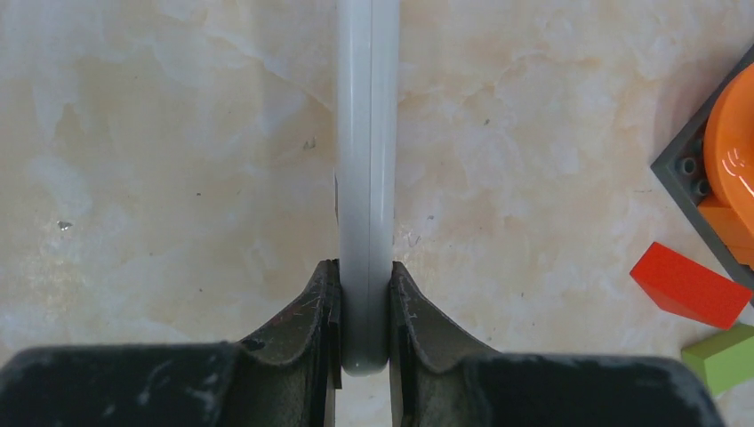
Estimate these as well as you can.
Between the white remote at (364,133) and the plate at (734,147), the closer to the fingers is the white remote.
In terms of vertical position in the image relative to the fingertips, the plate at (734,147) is further up.
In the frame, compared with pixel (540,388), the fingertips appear higher.
